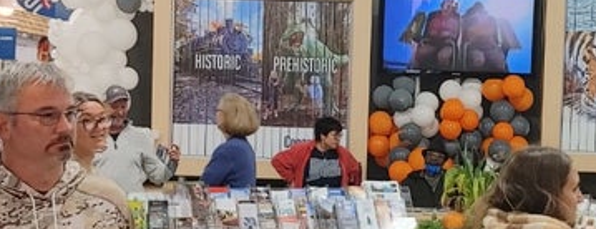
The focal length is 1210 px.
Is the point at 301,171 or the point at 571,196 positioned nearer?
the point at 571,196

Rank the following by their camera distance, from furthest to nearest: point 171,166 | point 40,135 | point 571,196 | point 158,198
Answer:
point 171,166
point 158,198
point 571,196
point 40,135

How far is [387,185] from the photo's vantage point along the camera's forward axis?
6.13 meters

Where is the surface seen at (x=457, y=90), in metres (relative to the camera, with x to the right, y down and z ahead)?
(0.99, -0.15, 7.45)

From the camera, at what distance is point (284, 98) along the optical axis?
756cm

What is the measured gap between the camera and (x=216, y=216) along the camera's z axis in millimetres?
5604

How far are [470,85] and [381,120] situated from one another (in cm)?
60

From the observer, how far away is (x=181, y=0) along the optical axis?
24.2ft

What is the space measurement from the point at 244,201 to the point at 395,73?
2.14 metres

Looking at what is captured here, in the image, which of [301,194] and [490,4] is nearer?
[301,194]

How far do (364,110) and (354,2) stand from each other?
67cm

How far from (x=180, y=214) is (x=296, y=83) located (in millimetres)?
2165

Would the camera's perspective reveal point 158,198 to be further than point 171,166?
No

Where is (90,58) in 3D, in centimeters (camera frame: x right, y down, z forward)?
(-124, -33, 738)

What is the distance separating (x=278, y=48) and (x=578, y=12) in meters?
1.84

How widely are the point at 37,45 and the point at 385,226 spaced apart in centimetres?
1457

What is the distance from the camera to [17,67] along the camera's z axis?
241cm

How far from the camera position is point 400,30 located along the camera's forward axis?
7.48 metres

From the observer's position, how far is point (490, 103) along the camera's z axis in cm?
761

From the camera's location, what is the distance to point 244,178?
6239mm

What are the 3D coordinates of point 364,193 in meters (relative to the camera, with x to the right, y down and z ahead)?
(0.33, 0.39, 6.03)

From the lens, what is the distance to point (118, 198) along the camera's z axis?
8.27 ft

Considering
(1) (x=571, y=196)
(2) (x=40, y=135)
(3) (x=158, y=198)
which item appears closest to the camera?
(2) (x=40, y=135)
